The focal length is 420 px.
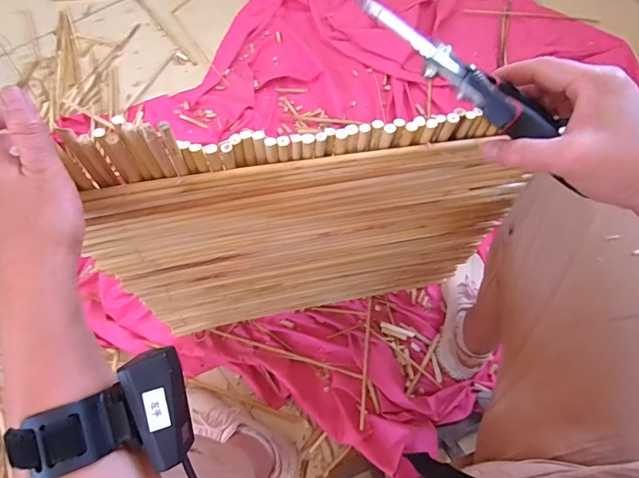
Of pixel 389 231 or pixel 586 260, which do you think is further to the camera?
pixel 389 231

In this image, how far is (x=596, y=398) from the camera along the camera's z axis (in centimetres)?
39.7

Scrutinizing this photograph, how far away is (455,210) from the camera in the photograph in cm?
50.0

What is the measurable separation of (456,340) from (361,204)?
0.388 meters

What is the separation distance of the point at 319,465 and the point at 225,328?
27.9cm

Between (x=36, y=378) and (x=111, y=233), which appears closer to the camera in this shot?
(x=36, y=378)

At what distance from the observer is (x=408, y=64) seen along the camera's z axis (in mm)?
964

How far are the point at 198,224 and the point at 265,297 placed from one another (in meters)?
0.247

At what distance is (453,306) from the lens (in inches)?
29.07

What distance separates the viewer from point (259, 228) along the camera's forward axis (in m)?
0.431

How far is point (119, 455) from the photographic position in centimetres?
25.0

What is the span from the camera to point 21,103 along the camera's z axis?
0.254 m

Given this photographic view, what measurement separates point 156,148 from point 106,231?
107 mm

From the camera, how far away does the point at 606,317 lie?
39.0 centimetres

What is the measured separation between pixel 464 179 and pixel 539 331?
0.570ft

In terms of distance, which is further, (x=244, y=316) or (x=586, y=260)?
(x=244, y=316)

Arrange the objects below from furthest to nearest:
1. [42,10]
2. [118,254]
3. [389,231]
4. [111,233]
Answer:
[42,10] → [389,231] → [118,254] → [111,233]

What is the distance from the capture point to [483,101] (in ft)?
0.817

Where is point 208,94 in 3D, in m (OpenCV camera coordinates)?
(-0.248, -0.325, 0.936)

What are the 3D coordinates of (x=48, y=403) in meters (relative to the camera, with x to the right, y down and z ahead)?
(-0.154, 0.094, 0.237)

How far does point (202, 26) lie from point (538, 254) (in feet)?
3.102

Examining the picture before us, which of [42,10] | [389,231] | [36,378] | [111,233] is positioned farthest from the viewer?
[42,10]

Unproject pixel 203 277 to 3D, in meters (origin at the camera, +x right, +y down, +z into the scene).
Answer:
(-0.139, 0.046, 0.502)
